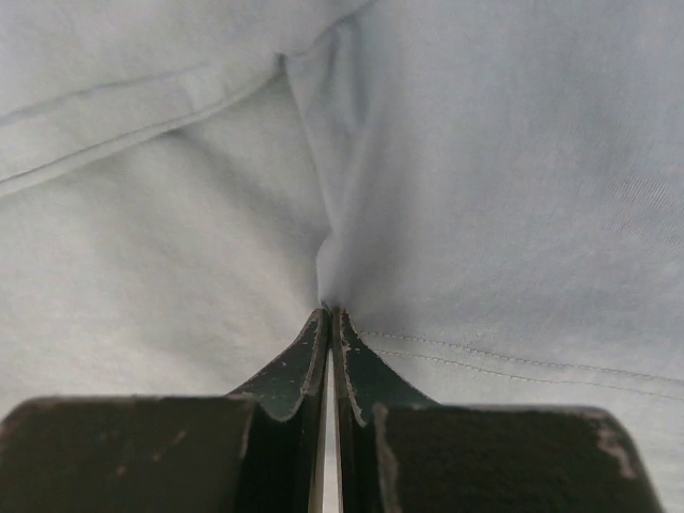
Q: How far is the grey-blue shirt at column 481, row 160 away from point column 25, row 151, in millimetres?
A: 163 millimetres.
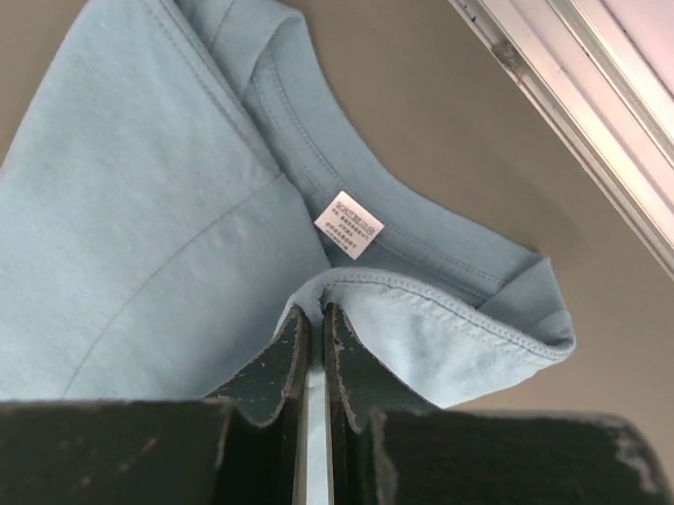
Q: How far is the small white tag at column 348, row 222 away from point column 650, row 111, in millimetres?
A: 137 millimetres.
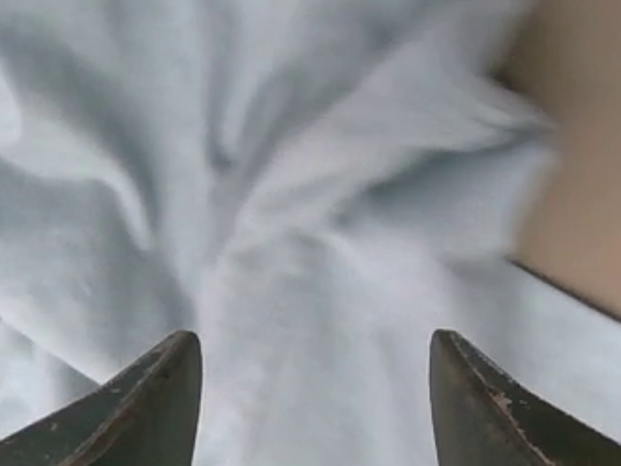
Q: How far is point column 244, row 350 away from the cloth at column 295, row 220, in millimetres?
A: 64 millimetres.
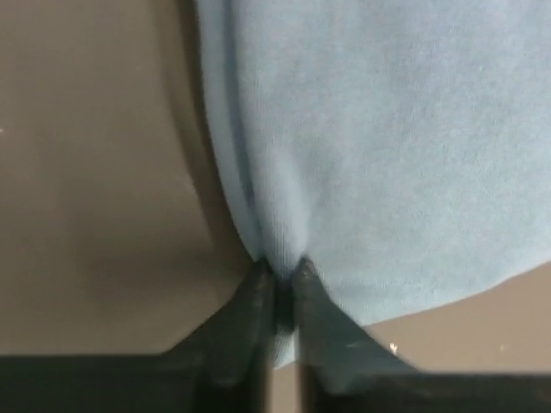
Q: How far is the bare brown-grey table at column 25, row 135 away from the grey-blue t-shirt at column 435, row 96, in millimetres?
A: 118 millimetres.
